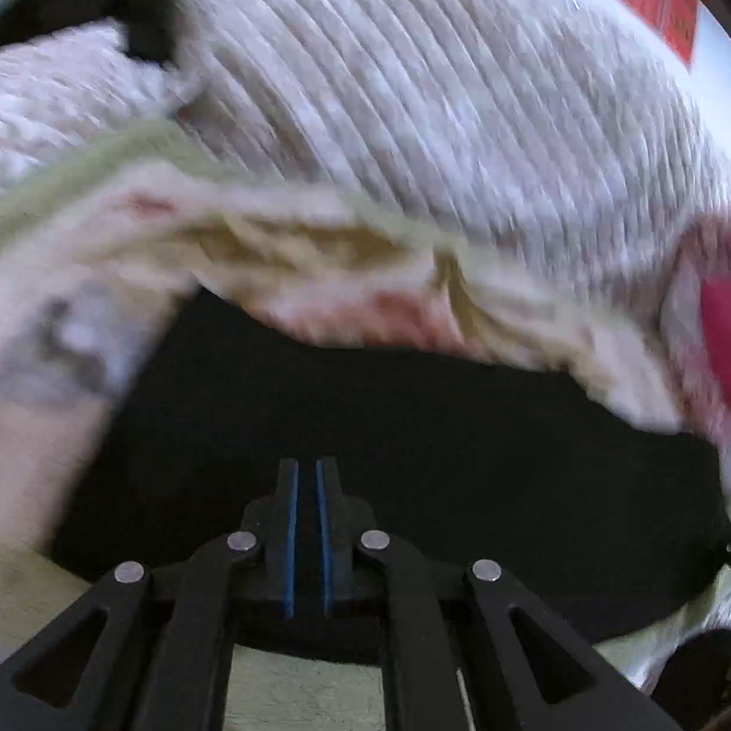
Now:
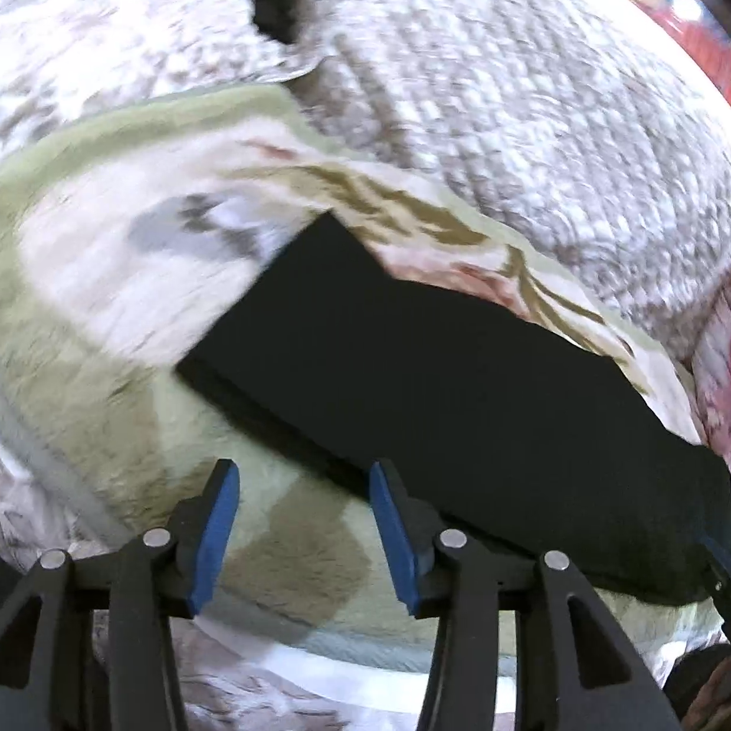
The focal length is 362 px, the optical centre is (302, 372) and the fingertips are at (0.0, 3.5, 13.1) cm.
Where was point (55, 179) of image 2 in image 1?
out of view
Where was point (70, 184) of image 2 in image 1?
out of view
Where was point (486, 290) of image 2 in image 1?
[406, 327]
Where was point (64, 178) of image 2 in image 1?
out of view
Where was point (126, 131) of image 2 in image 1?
out of view
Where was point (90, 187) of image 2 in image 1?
out of view
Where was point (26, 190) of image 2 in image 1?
out of view
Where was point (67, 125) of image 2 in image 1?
out of view
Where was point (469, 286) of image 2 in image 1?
[385, 327]
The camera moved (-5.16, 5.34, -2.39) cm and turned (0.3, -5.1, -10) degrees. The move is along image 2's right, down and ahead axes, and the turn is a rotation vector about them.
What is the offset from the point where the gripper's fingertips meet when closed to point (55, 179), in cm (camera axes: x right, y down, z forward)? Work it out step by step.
In image 1: out of view, so can't triangulate
Estimated depth ≈ 15.4 cm
Right of the camera ≈ -14.6 cm
Down from the camera ≈ -11.4 cm
From the fingertips = (right, down, depth) - fingertips = (-14.6, -11.4, 15.4) - (0.0, 3.5, 13.1) = (-14.6, -14.9, 2.3) cm
Is that point where the fingertips would close? no
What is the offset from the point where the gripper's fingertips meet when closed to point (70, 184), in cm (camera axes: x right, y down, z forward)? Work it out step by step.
In image 1: out of view, so can't triangulate
Estimated depth ≈ 16.2 cm
Right of the camera ≈ -13.9 cm
Down from the camera ≈ -11.2 cm
From the fingertips = (right, down, depth) - fingertips = (-13.9, -11.2, 16.2) - (0.0, 3.5, 13.1) = (-13.9, -14.7, 3.1) cm
Is that point where the fingertips would close? no
